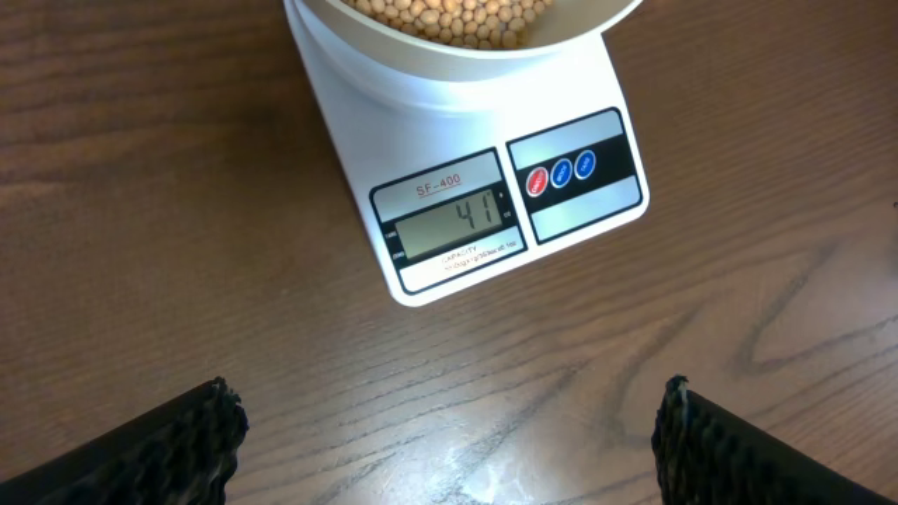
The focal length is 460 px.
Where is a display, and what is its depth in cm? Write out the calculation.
Location: (463, 218)
Endpoints: (402, 240), (495, 206)
Apparent size = √((495 - 402)² + (240 - 206)²) = 99 px
Physical size ≈ 5.0 cm
Depth = focal length × physical size / apparent size = 460 × 5.0 / 99 = 23.2 cm
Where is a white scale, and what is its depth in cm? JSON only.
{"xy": [494, 163], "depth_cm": 22.8}
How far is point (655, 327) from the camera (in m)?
0.27
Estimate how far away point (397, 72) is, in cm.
19.8
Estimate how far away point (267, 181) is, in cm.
22.6
